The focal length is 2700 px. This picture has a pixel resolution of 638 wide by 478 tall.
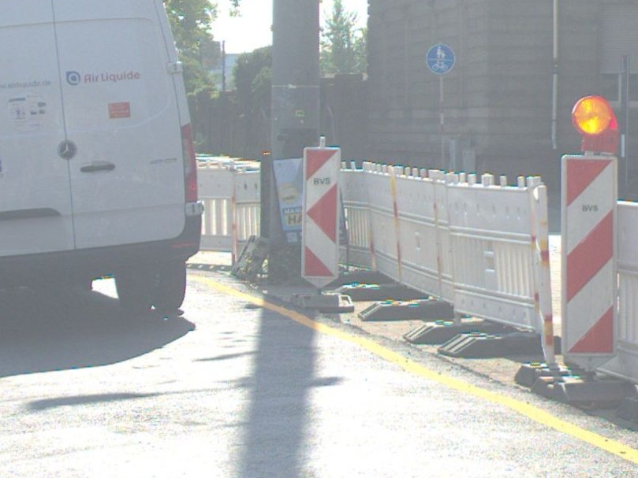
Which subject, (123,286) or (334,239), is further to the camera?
(334,239)

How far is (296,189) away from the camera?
83.3 ft

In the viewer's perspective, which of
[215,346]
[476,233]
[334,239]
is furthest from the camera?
[334,239]

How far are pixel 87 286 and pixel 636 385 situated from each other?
688 centimetres

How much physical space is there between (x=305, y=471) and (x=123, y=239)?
26.9 feet

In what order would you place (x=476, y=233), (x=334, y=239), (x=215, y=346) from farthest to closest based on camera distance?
(x=334, y=239), (x=476, y=233), (x=215, y=346)

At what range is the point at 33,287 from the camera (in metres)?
19.9

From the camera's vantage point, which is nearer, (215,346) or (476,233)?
(215,346)

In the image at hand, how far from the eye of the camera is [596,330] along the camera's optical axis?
46.0 ft

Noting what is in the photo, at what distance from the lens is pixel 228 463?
11378 mm

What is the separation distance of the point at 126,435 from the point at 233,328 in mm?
6109

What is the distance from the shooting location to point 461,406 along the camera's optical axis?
13.7 m

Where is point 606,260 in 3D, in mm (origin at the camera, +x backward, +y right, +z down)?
(-13984, 1486, 110)

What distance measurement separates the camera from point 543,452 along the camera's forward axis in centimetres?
1142

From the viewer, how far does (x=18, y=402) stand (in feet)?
48.2

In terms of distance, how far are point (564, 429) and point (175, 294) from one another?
8251mm

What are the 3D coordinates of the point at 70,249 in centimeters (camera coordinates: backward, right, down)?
(-1890, -173, 7)

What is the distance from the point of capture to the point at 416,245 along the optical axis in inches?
901

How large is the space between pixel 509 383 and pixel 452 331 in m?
3.77

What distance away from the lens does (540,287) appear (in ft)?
58.0

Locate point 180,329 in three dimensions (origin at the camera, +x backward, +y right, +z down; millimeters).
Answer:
(-19169, -981, 636)

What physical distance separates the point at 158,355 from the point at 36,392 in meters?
1.72

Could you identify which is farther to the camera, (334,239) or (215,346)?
(334,239)
